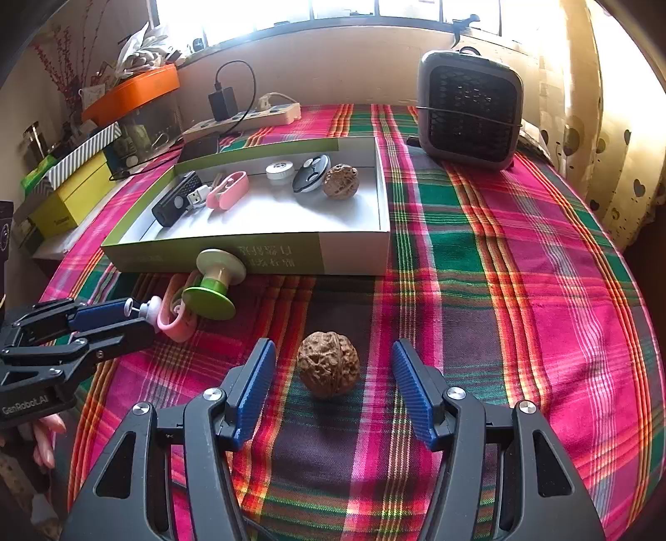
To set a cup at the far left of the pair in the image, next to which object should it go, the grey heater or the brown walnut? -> the brown walnut
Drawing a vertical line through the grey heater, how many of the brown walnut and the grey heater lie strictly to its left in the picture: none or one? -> one
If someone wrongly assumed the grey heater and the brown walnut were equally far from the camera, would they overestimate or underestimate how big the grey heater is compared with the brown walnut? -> underestimate
